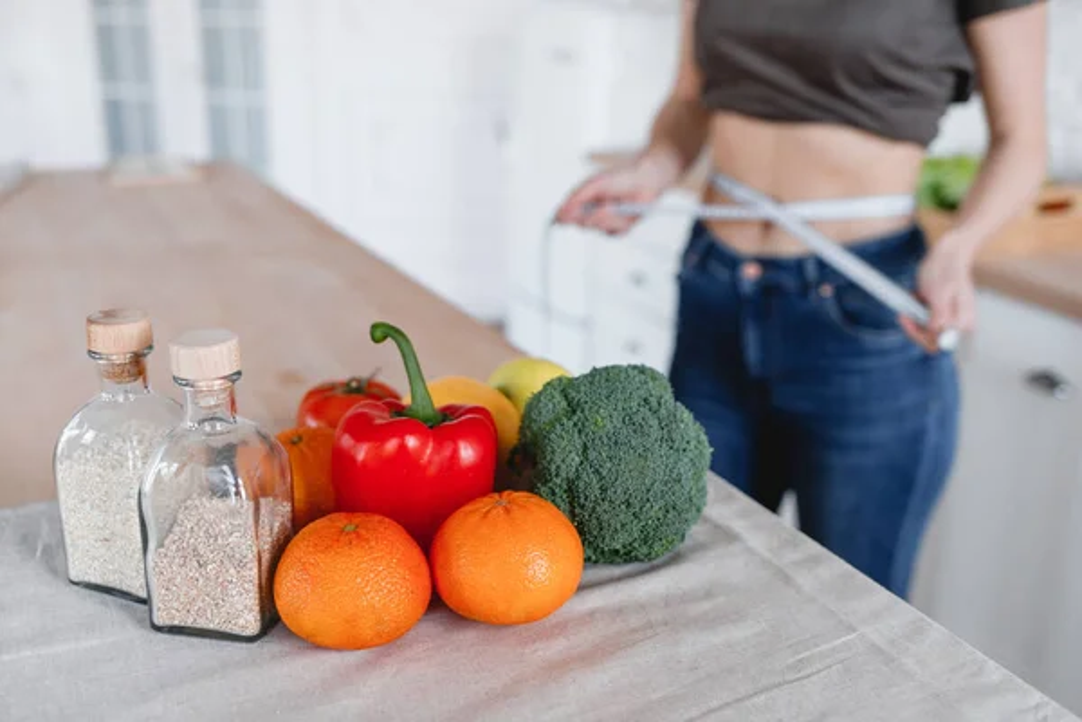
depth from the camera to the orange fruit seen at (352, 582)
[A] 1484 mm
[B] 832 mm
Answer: [B] 832 mm
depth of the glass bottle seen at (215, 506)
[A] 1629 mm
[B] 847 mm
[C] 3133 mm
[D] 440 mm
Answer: [B] 847 mm
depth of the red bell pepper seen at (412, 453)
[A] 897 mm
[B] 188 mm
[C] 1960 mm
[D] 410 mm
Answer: [A] 897 mm
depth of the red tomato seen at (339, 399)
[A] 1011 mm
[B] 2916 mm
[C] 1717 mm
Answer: [A] 1011 mm
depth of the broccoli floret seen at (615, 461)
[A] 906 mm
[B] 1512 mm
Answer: [A] 906 mm
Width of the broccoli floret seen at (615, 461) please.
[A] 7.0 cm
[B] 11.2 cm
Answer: [B] 11.2 cm
